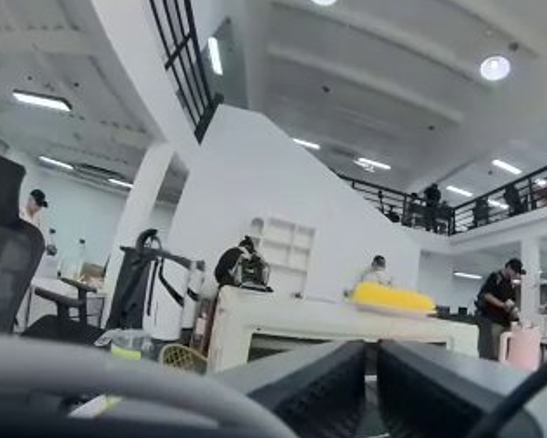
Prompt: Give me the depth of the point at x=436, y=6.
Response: around 11.1 ft

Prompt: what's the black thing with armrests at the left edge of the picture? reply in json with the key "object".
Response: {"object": "office chair"}

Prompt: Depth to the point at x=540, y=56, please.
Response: around 9.6 ft

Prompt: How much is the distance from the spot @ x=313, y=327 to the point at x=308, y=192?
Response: around 13.0 ft

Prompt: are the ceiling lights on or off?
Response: switched on

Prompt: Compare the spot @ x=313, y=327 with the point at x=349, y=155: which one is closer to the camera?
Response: the spot @ x=313, y=327

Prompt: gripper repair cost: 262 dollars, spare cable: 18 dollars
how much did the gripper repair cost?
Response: 262 dollars

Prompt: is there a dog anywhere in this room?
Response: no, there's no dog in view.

